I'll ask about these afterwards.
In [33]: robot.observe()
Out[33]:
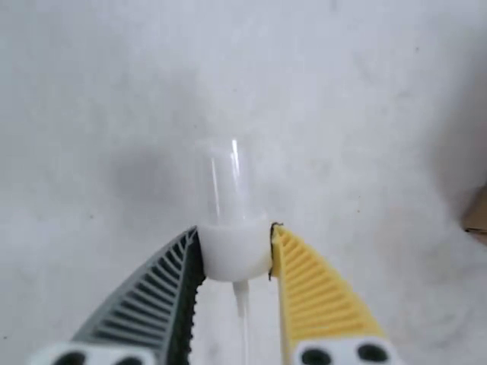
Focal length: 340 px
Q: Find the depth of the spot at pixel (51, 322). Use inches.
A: 5.3 inches
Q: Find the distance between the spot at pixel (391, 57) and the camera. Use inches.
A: 5.9 inches
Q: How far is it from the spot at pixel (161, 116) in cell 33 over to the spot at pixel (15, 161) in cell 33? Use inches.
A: 2.3 inches
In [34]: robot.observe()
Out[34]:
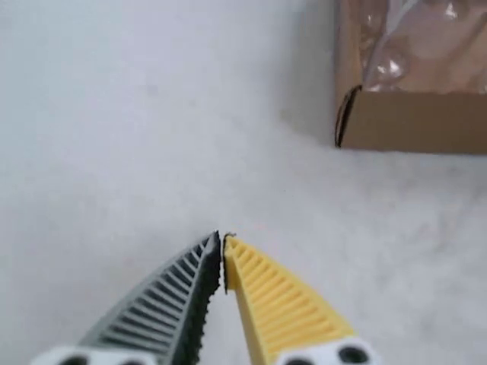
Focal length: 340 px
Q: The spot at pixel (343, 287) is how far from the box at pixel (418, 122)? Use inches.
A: 3.6 inches
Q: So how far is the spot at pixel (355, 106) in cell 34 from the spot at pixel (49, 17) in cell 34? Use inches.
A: 11.9 inches
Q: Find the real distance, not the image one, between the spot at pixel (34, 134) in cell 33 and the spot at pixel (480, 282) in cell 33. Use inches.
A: 8.0 inches
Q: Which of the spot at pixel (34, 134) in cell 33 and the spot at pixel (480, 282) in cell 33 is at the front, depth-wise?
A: the spot at pixel (34, 134) in cell 33
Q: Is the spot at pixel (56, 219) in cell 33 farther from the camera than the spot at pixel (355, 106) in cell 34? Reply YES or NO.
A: NO
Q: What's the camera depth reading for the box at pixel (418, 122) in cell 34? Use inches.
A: 6.8 inches
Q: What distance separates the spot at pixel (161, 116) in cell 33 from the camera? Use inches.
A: 5.4 inches
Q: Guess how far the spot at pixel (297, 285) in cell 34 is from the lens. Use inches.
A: 4.0 inches
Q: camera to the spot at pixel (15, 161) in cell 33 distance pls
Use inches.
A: 5.2 inches
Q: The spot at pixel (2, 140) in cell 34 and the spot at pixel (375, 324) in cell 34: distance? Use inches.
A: 10.4 inches
